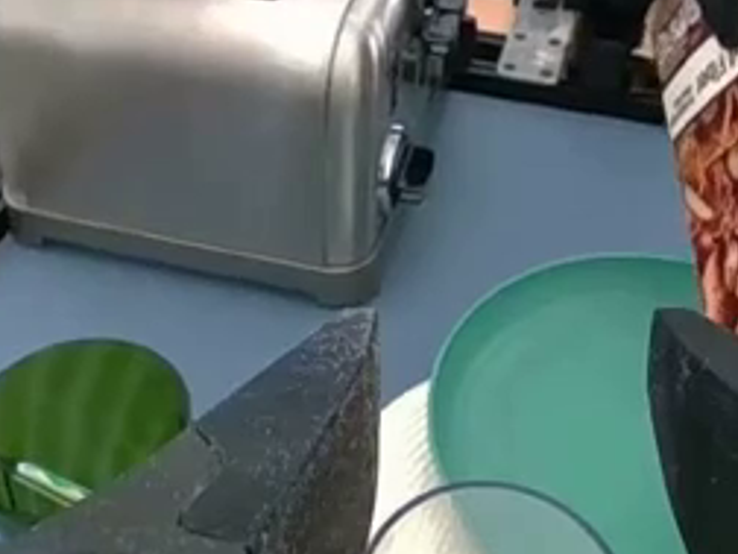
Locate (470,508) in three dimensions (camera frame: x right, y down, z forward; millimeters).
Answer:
(36, 81, 339)

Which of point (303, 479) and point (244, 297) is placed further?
point (244, 297)

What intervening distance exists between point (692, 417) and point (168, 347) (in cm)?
51.5

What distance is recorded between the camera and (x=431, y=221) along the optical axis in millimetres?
693

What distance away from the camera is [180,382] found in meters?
0.411

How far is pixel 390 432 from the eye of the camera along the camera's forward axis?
54.7 centimetres

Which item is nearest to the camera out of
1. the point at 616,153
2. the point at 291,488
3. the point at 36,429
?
the point at 291,488

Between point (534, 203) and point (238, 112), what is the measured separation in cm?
27.9

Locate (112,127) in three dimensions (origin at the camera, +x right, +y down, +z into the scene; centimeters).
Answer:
(-14.5, -8.6, 54.8)

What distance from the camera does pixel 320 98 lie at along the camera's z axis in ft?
1.633

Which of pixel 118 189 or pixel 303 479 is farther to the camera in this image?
pixel 118 189

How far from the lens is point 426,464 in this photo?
0.531 m

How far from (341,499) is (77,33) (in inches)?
19.15

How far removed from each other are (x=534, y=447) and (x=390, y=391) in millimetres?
94

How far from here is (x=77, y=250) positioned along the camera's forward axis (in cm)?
64.9

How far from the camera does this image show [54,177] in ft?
1.937

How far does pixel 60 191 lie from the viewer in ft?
1.959

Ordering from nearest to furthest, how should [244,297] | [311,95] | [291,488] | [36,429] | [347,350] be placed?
1. [291,488]
2. [347,350]
3. [36,429]
4. [311,95]
5. [244,297]

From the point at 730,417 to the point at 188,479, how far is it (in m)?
0.047

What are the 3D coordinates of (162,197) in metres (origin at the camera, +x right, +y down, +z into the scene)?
(-0.122, -0.048, 0.576)

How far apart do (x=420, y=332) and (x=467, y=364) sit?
0.061m

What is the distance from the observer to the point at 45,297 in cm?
61.6

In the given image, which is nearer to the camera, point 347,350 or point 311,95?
point 347,350
